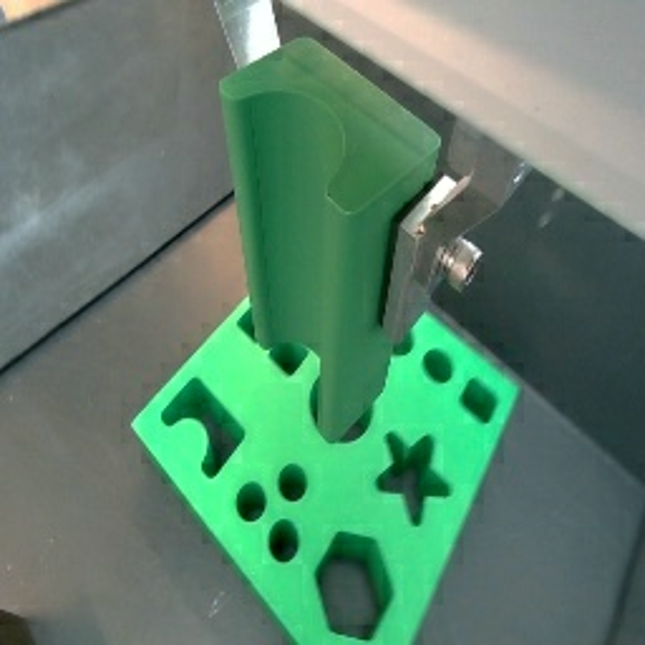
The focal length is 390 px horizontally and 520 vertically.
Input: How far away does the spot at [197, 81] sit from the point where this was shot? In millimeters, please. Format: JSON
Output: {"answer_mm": 481}
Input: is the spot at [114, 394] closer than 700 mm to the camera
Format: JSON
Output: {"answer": true}
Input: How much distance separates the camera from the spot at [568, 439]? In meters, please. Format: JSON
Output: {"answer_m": 0.374}
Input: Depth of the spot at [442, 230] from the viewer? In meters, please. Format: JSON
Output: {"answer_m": 0.104}
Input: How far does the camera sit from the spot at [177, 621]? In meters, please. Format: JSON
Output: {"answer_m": 0.291}
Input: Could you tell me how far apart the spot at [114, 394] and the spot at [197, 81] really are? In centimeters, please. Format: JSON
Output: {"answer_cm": 29.8}
